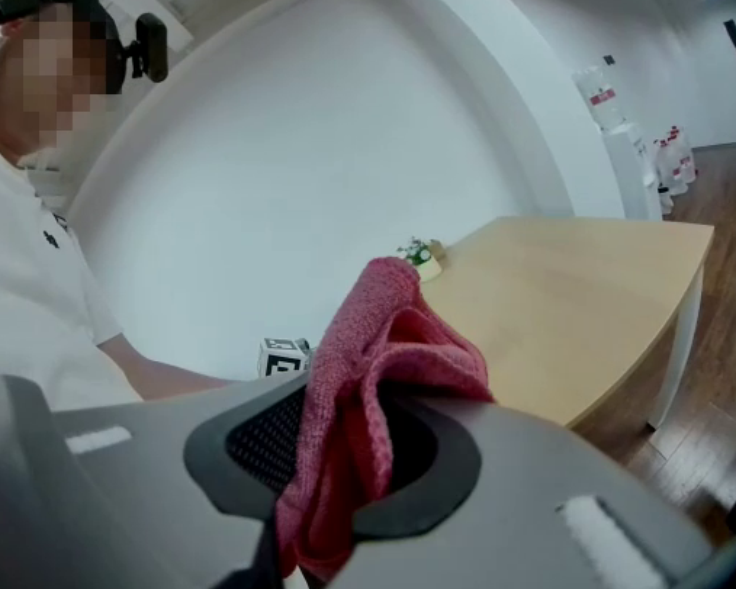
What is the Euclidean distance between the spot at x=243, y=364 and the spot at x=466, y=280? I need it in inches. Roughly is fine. 55
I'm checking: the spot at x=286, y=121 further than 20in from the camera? yes
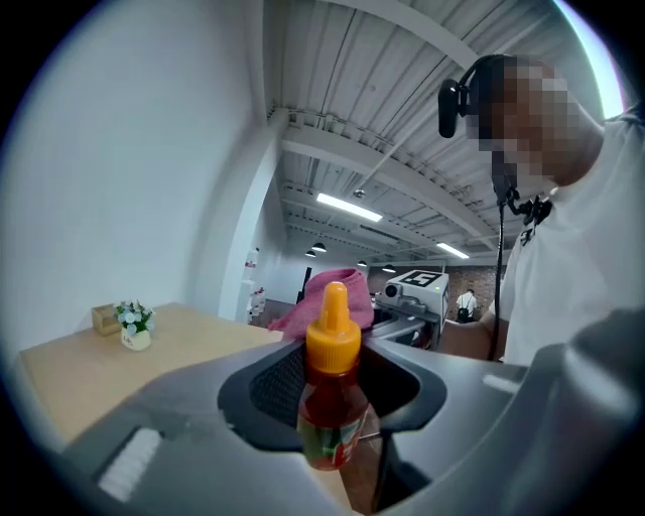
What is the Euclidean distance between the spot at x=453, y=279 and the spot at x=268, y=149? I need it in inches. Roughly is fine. 202
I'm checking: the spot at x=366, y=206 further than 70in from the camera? yes
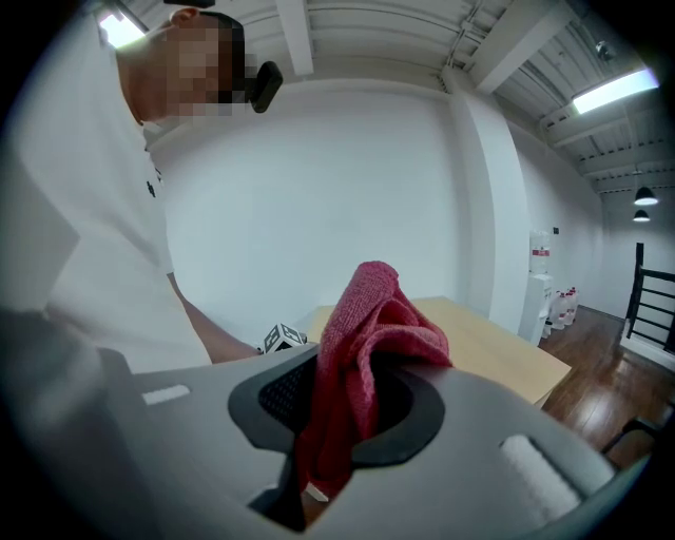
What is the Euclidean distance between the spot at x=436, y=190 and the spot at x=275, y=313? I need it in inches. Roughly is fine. 61
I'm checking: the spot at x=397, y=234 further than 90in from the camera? no
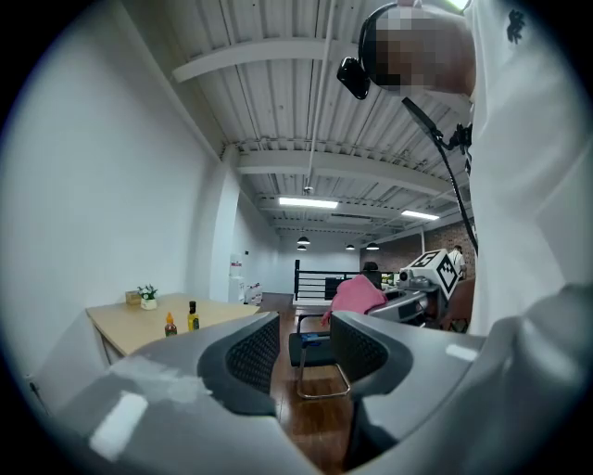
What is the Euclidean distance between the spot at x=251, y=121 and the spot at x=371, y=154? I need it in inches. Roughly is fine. 72
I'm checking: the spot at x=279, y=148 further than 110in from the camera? no
